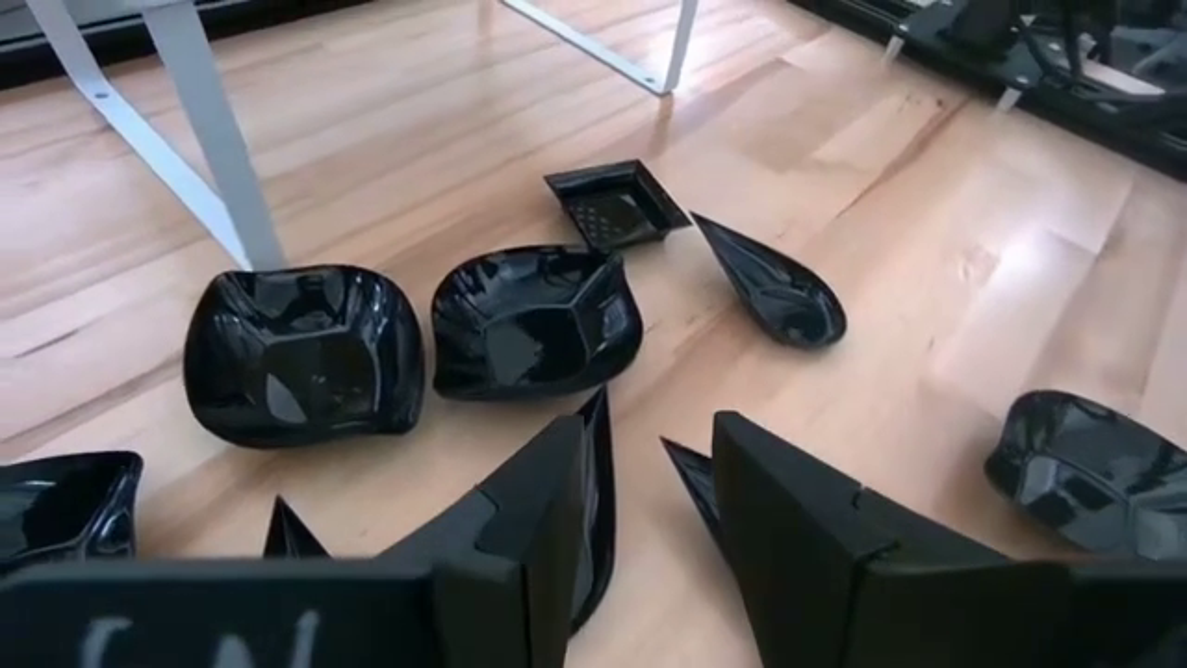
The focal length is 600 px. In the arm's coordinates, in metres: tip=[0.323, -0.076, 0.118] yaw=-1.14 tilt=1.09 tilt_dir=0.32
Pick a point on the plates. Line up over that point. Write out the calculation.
Plates: pixel (538, 318)
Going straight down, the gripper lands at: (550, 641)
Offset right in the image ≈ -0.015 m
Offset up in the image ≈ 0.132 m
Image right, in the arm's axes = (cos(yaw), sin(yaw)) = (cos(-1.14), sin(-1.14)) = (0.418, -0.909)
Image up, in the arm's axes = (-sin(yaw), cos(yaw)) = (0.909, 0.418)
Move = offset right × image right + offset up × image up = -0.015 × (0.418, -0.909) + 0.132 × (0.909, 0.418) = (0.114, 0.069) m
Goal = tip + move = (0.323, -0.076) + (0.114, 0.069) = (0.437, -0.007) m
Distance to move = √(0.114² + 0.069²) = 0.133 m
Lined up to begin with (within 0.02 m)? 0.133 ≥ 0.02, so no
